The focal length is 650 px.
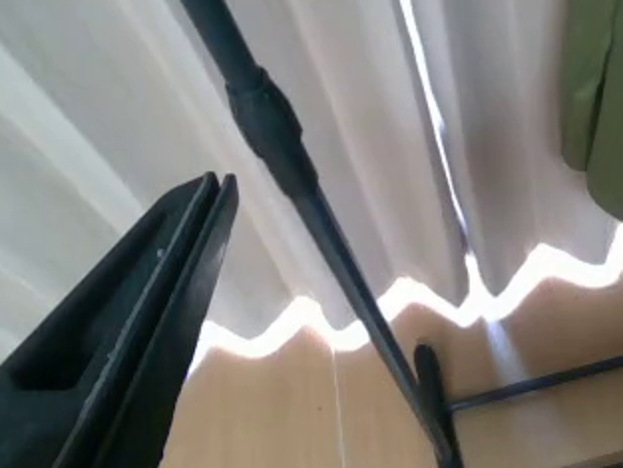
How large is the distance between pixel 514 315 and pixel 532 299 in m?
0.042

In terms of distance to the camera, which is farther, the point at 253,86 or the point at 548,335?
the point at 548,335

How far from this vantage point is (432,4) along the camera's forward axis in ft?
1.975

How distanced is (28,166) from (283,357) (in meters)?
0.570

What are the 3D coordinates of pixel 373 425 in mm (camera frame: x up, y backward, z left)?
(-314, -1061, -105)

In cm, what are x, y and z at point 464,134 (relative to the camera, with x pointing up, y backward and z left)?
(12.0, -75.3, -18.5)

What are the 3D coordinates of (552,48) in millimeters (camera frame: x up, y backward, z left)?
(197, -643, -254)

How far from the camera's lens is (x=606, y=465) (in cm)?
90.7

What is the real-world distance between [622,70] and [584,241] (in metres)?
0.389

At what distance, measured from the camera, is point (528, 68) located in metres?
0.666

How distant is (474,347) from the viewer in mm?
1073

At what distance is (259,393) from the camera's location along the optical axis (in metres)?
1.156

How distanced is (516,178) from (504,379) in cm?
37.6

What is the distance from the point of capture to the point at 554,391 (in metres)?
0.986

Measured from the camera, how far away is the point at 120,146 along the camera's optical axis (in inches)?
29.33

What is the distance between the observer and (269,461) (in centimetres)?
108.8

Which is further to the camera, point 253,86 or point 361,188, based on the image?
point 361,188

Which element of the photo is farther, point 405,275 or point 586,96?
point 405,275

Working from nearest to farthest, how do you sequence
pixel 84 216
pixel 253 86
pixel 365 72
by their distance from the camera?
pixel 253 86, pixel 365 72, pixel 84 216

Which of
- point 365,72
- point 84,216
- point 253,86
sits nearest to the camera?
point 253,86

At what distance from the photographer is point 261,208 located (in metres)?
0.873

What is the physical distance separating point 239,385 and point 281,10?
29.39 inches

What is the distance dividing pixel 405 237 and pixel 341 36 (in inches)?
14.52
